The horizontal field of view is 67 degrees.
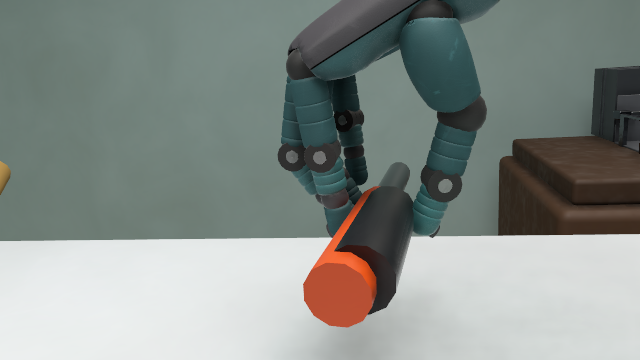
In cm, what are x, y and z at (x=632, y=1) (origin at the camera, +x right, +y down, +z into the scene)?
(85.9, -49.1, 131.8)

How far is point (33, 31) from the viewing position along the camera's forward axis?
1.615m

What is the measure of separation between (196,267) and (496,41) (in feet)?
4.089

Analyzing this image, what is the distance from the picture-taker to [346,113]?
0.274 metres

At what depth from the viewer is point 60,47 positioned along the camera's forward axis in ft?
5.293

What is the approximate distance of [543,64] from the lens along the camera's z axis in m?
1.391

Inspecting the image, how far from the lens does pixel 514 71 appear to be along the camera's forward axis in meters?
1.408

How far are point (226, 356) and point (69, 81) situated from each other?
162.6cm

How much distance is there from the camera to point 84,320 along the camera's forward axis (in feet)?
1.146

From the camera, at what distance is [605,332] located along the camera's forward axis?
0.948 feet

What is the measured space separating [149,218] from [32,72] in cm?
63.8

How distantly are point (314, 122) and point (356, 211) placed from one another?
46 mm

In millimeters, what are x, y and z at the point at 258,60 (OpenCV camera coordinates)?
(-195, -378, 1519)

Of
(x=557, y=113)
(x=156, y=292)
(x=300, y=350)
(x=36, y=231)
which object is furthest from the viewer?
(x=36, y=231)

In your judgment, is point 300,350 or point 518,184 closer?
point 300,350

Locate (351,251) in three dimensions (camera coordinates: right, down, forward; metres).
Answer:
(0.012, 0.026, 0.177)

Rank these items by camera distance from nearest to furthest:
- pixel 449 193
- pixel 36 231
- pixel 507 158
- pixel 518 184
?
1. pixel 449 193
2. pixel 518 184
3. pixel 507 158
4. pixel 36 231

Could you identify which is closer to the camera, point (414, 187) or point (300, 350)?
point (300, 350)

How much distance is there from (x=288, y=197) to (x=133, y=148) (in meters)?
0.567

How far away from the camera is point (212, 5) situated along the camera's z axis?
1.501 meters

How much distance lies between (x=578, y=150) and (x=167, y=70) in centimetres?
122.8

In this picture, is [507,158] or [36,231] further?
[36,231]

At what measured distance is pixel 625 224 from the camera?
0.834m
